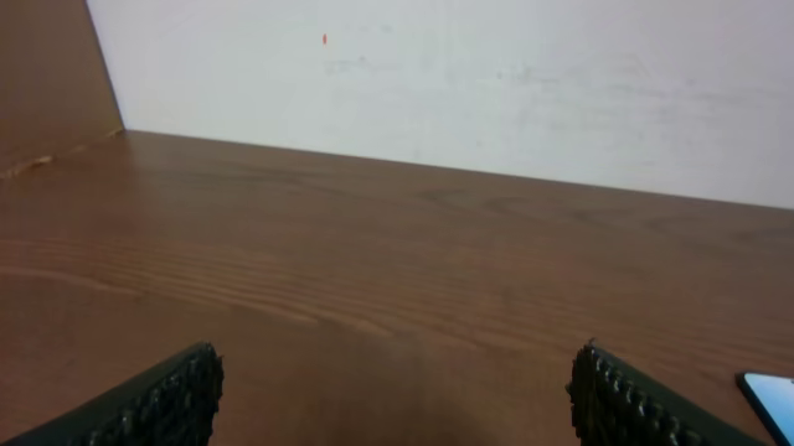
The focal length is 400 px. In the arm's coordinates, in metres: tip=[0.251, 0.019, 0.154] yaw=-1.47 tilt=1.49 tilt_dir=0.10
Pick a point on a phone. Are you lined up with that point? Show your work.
Phone: at (767, 389)
Going straight down, the gripper lands: below the image
Gap right in the image ≈ 0.281 m
Gap up in the image ≈ 0.125 m
Image right, in the arm's axes = (cos(yaw), sin(yaw)) = (cos(-1.47), sin(-1.47)) = (0.101, -0.995)
Image up, in the arm's axes = (-sin(yaw), cos(yaw)) = (0.995, 0.101)
Move = gap right × image right + gap up × image up = 0.281 × (0.101, -0.995) + 0.125 × (0.995, 0.101) = (0.153, -0.267) m
Goal = tip + move = (0.251, 0.019) + (0.153, -0.267) = (0.404, -0.248) m
Length of the move = √(0.153² + (-0.267)²) = 0.308 m
Lined up (within 0.02 m)? 0.308 ≥ 0.02, so no
